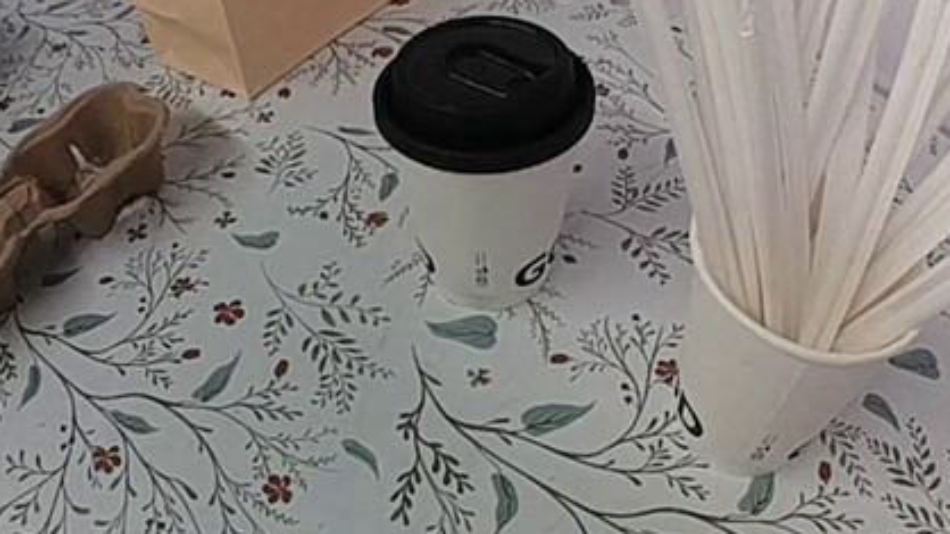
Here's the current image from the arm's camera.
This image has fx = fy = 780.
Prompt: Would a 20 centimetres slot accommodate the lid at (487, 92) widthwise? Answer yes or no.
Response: Yes.

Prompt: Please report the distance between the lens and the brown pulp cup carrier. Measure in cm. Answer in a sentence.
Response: The camera sees the brown pulp cup carrier at a depth of 42.8 centimetres.

